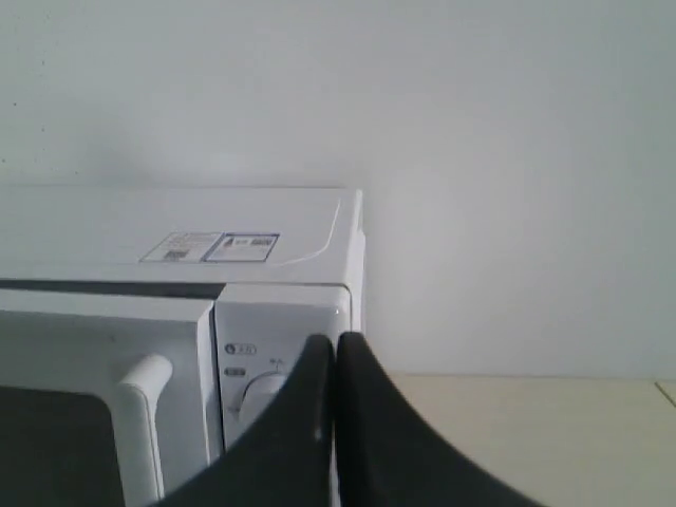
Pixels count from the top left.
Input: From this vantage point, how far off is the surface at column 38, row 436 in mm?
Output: Roughly 353 mm.
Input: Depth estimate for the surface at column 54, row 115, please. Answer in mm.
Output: 604 mm from the camera.
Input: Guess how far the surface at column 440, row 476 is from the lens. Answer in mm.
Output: The depth is 64 mm.
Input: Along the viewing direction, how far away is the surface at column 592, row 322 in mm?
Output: Roughly 629 mm from the viewpoint.
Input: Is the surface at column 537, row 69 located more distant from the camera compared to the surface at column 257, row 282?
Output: yes
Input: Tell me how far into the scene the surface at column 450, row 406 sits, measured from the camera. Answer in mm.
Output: 613 mm from the camera.
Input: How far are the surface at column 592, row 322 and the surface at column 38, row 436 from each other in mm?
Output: Just about 577 mm.
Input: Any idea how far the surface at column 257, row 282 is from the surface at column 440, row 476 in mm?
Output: Roughly 279 mm.
